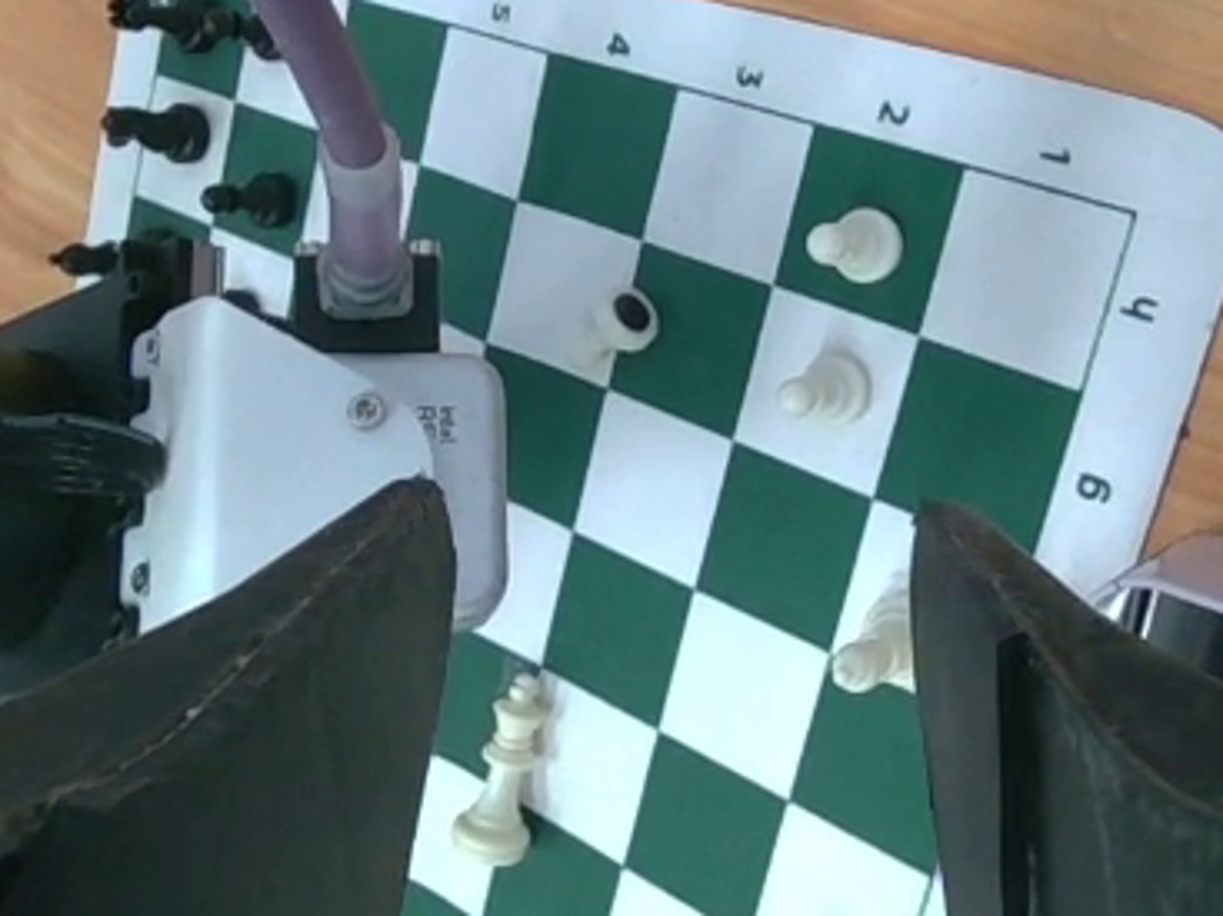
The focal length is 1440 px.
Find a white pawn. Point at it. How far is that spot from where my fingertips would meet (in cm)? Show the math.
Where the fingertips would meet: at (674, 521), depth ≈ 14.9 cm
White pawn: at (484, 831), depth ≈ 35.3 cm
Ahead = object depth - fingertip depth = 35.3 - 14.9 = 20.4 cm
Right of the fingertips ≈ -5.5 cm
Down from the fingertips ≈ 10.2 cm
Straight-line distance = √(ahead² + right² + down²) = √(20.4² + (-5.5)² + 10.2²) = 23.5 cm
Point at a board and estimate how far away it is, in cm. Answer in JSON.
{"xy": [644, 131], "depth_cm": 33.9}
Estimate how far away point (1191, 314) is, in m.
0.277
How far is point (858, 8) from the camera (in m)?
0.312
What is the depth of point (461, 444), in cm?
21.7
